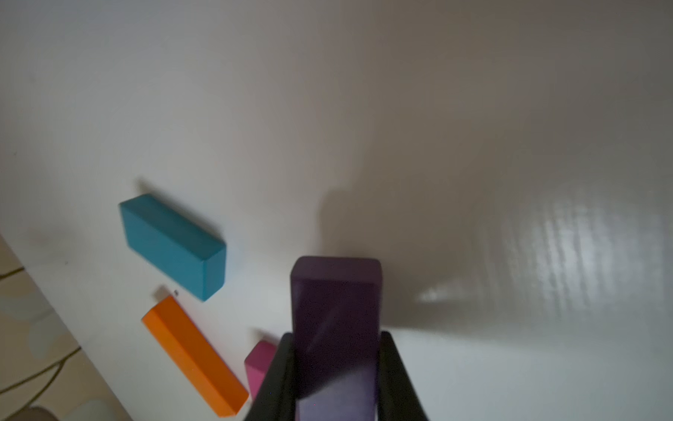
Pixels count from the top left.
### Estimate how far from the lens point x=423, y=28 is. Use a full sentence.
In camera coordinates, point x=423, y=28 has a depth of 6.8 cm.

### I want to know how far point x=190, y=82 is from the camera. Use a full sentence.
Point x=190, y=82 sits 10.1 cm from the camera.

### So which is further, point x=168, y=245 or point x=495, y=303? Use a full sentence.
Between point x=495, y=303 and point x=168, y=245, the one that lies farther from the camera is point x=168, y=245.

